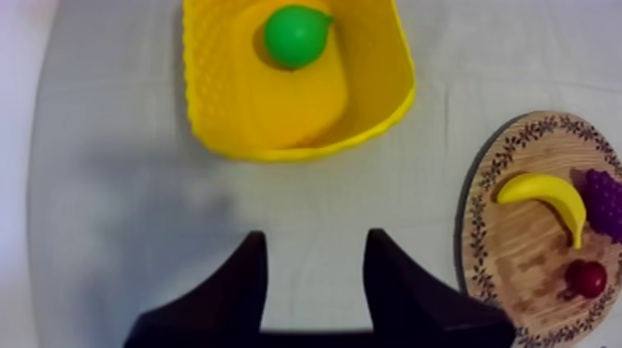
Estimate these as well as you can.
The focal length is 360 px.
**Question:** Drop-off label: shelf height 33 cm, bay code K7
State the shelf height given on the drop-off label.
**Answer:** 33 cm

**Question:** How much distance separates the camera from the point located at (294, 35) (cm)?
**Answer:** 33.5 cm

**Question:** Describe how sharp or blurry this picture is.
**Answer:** The picture is soft and slightly blurry, with little fine detail.

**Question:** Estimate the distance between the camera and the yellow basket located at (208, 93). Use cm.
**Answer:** 31.0 cm

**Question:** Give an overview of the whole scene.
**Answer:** A gripper with two dark fingers is above a pale surface. A container with a rounded green object inside is at the top, and a wooden board with a decorative border sits at the right. The board holds what look like toy fruits, including a banana and a bunch of grapes.

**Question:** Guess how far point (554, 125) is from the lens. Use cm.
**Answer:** 40.0 cm

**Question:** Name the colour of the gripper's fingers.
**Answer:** Black

